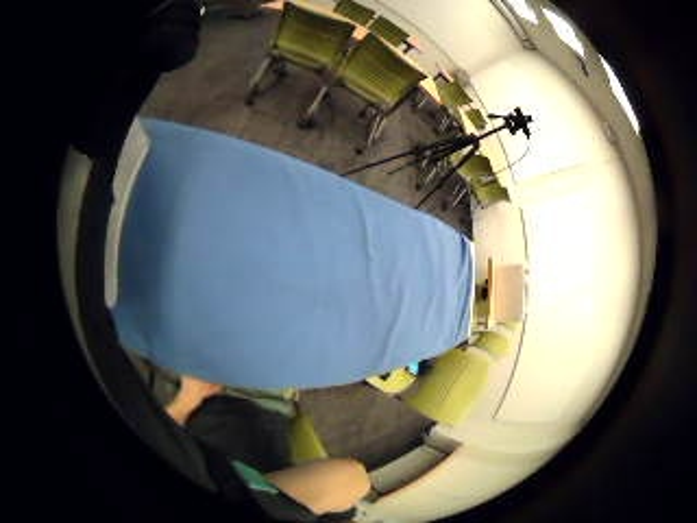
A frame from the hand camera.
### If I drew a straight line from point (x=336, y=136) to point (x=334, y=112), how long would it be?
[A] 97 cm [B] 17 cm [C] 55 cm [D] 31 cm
[D]

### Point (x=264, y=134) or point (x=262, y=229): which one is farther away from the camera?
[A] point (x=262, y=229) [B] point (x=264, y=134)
[B]

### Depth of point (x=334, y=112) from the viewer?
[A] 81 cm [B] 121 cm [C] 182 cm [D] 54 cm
[B]

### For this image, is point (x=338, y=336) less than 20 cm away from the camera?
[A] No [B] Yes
[A]

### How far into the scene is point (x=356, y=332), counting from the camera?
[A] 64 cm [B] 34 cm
[B]

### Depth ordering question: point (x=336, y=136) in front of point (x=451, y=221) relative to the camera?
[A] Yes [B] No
[A]

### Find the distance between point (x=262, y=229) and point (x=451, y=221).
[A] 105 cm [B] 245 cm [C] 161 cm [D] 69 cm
[B]

